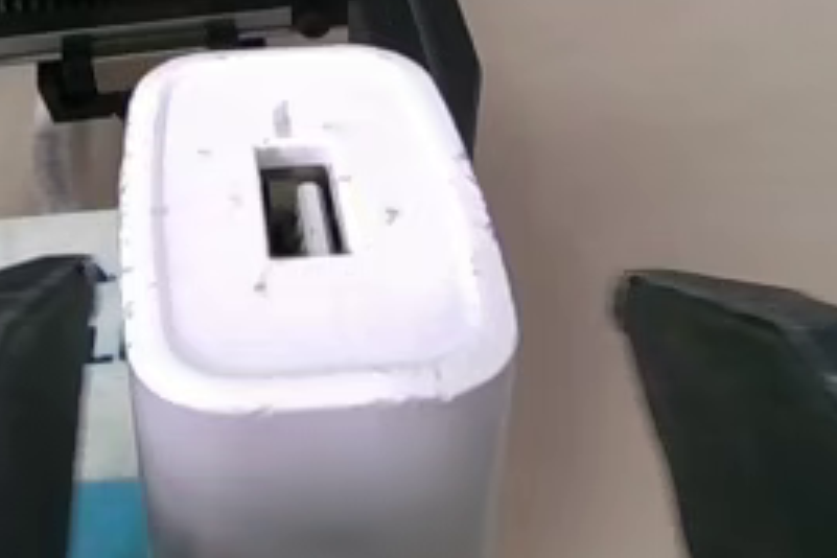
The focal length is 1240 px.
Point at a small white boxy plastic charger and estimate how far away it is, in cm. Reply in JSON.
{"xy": [311, 261], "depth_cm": 8.9}
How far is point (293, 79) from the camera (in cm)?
10.8
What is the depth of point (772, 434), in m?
0.08
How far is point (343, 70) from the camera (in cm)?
10.9
